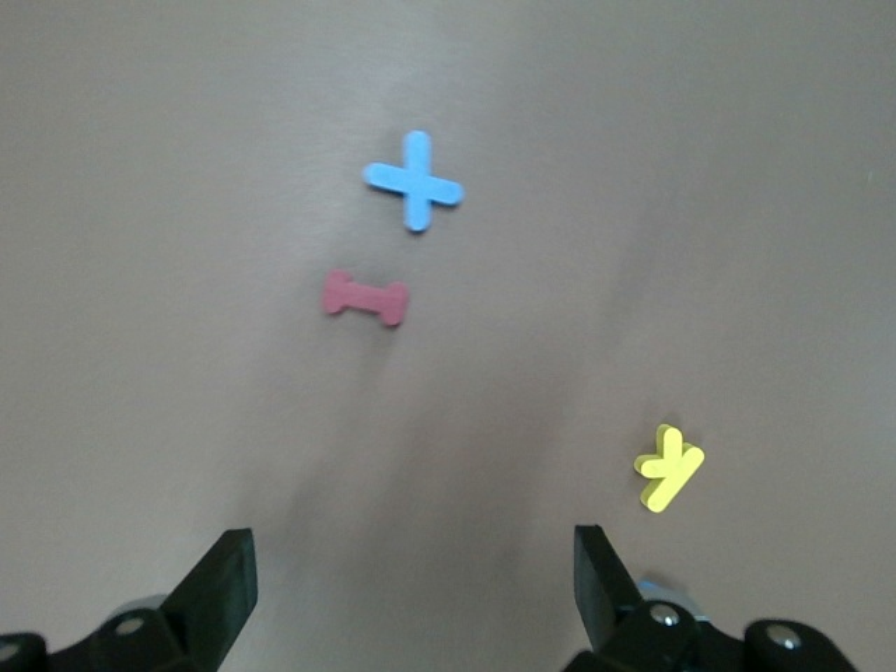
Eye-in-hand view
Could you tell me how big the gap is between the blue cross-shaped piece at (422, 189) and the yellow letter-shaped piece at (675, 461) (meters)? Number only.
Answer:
0.126
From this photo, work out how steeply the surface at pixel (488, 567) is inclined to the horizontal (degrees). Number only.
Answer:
0
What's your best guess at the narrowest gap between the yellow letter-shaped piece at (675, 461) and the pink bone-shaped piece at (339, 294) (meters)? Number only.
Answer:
0.115
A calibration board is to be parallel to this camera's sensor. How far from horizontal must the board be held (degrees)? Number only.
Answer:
7
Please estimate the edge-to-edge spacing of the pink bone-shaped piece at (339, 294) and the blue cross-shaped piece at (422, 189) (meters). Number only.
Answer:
0.020
